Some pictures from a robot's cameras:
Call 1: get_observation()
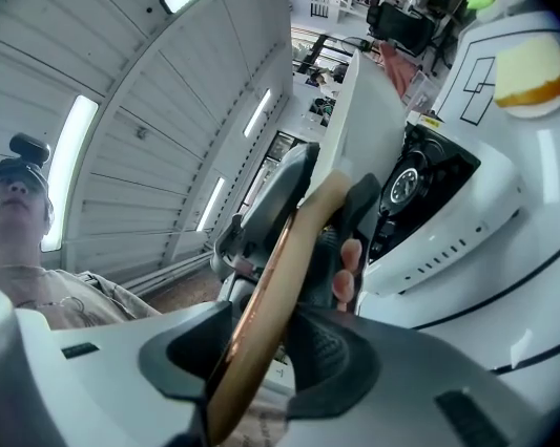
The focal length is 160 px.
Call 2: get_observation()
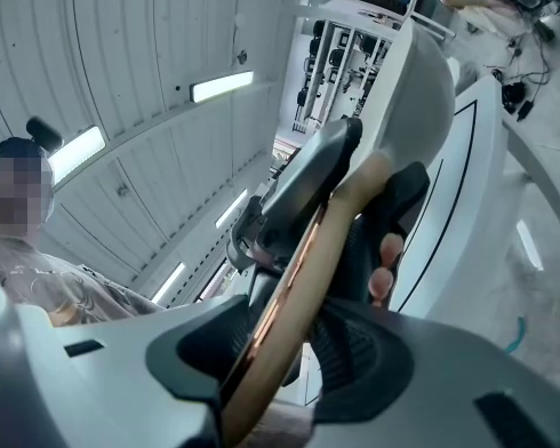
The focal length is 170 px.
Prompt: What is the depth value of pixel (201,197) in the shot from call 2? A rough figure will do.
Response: 3.1m.

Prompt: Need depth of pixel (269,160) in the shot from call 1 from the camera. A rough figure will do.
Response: Pixel (269,160) in the shot from call 1 sits about 3.9m away.

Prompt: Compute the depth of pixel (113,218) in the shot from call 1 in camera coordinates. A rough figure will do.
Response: Approximately 1.3m.

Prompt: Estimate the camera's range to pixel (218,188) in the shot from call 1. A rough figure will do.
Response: Approximately 2.9m.

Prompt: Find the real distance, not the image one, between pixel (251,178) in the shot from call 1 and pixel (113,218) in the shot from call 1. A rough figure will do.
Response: Looks like 3.1m.

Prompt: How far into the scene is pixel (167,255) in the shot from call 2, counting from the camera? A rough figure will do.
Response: Approximately 2.6m.

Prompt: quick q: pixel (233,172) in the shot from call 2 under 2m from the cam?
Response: No.

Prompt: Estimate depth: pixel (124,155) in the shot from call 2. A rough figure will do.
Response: The camera is 1.3m from pixel (124,155) in the shot from call 2.

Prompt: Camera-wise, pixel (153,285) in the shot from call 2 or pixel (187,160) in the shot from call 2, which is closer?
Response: Pixel (187,160) in the shot from call 2 is closest.

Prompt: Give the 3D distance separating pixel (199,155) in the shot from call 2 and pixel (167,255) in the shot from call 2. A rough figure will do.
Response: About 1.7m.

